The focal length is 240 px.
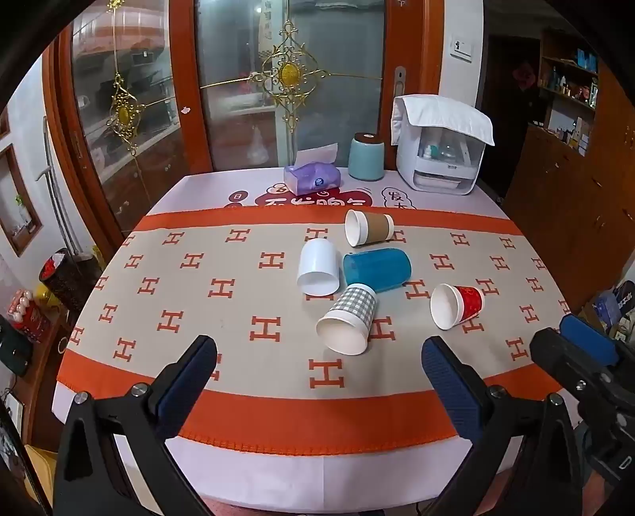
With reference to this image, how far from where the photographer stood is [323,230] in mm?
520

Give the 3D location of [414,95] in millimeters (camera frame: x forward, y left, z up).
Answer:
(501, -269, 473)

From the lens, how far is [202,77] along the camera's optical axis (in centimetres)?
54.3

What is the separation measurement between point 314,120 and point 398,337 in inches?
27.69

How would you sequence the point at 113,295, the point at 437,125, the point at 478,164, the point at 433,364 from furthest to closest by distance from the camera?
the point at 478,164 > the point at 437,125 > the point at 113,295 > the point at 433,364

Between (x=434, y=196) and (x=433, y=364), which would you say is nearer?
(x=433, y=364)

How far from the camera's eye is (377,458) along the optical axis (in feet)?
0.73

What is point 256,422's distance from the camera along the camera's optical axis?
0.26m

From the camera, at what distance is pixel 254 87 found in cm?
59.9

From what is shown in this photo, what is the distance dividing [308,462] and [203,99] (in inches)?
37.40

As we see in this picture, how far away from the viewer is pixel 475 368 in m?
0.30

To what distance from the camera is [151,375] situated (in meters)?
0.28

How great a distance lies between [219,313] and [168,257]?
0.697 ft

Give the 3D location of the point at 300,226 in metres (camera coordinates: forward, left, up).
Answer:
(0.530, 0.034, 0.093)

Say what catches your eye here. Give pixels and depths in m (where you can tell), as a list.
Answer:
- red paper cup (457, 306): 0.309 m
- brown-sleeved paper cup (369, 227): 0.446 m
- purple tissue pack (312, 178): 0.611 m
- white plastic cup (318, 267): 0.366 m
- cloth (443, 114): 0.485 m
- wooden cabinet (576, 206)

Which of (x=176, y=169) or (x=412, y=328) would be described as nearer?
(x=412, y=328)

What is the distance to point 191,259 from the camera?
0.46 metres

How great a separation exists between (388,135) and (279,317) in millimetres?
676
